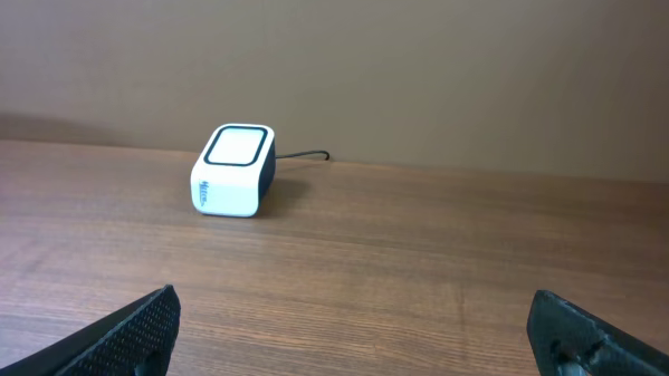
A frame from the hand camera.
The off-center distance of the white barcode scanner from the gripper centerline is 15.2 cm left.
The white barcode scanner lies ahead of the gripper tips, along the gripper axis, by 34.4 cm.
